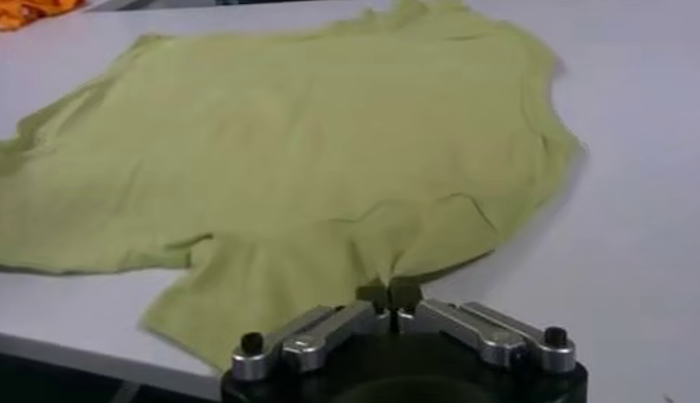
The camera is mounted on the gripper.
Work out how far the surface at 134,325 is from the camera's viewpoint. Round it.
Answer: 10in.
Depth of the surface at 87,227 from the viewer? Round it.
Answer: 13in.
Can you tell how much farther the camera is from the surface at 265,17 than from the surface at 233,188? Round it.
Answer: 13in.
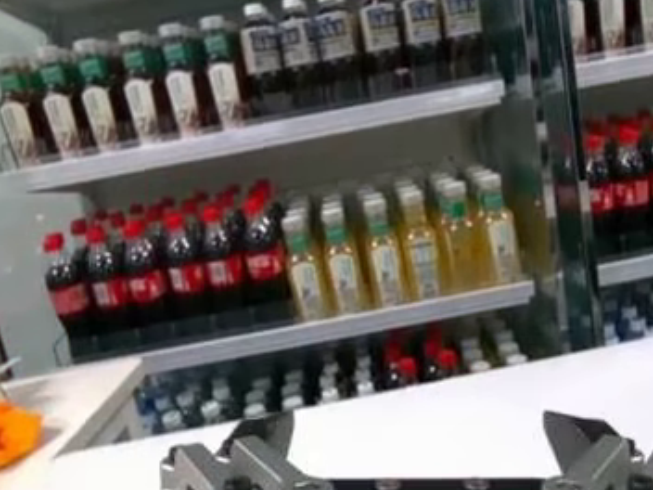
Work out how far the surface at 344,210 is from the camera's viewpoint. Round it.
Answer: 45in.
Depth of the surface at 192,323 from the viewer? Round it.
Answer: 44in.
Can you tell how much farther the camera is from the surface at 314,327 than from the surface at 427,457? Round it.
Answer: 24in.
